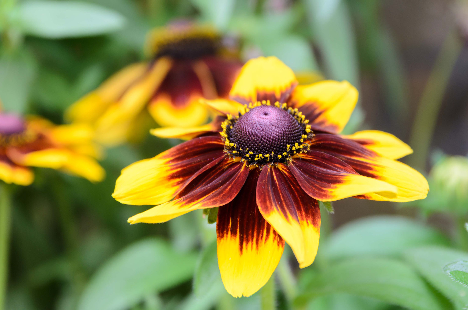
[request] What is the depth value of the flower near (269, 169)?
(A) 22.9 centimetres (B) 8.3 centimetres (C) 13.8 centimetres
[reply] C
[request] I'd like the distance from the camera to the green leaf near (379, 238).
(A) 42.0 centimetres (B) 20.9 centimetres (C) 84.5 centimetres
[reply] B
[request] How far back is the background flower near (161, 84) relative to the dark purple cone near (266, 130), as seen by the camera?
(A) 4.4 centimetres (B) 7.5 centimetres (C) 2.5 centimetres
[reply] B
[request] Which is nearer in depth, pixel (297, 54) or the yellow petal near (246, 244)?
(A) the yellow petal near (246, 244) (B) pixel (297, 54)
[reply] A
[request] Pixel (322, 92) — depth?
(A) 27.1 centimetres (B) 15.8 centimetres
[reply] B
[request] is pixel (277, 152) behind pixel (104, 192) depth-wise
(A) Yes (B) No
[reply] B
